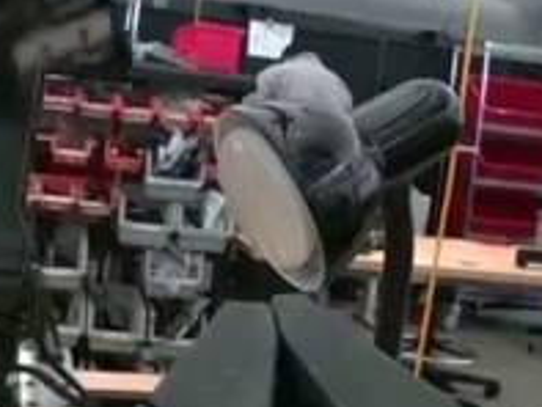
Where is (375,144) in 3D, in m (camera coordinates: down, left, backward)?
(-0.038, -0.064, -0.575)

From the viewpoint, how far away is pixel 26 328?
71.0 centimetres

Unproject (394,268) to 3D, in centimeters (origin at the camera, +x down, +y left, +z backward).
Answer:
(4.7, -8.8, -66.6)

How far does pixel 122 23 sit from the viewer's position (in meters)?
0.412

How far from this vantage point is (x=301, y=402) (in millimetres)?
85

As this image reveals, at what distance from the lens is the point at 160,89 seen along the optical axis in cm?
230.3

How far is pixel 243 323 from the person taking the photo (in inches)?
3.75

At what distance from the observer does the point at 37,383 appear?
29.42 inches

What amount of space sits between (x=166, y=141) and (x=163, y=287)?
0.383 metres

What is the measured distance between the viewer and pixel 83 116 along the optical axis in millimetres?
2259

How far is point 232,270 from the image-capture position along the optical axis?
2585 mm

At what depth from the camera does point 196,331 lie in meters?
2.401

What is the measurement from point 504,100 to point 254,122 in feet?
12.393

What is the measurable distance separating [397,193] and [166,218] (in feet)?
5.629

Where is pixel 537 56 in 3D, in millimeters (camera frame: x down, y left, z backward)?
(-853, -1518, -5296)
